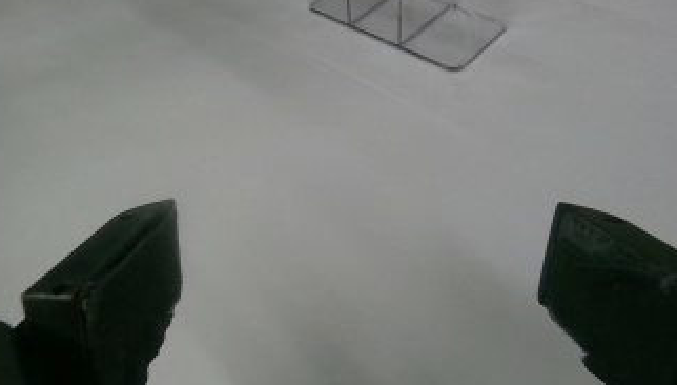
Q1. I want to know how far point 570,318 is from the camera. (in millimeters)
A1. 86 mm

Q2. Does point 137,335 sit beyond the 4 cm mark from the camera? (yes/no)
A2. yes

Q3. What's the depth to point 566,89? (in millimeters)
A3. 259 mm

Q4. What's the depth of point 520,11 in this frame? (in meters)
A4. 0.306 m

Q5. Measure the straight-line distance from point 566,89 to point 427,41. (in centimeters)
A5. 8.1 cm

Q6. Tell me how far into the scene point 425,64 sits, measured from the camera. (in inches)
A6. 11.1 in

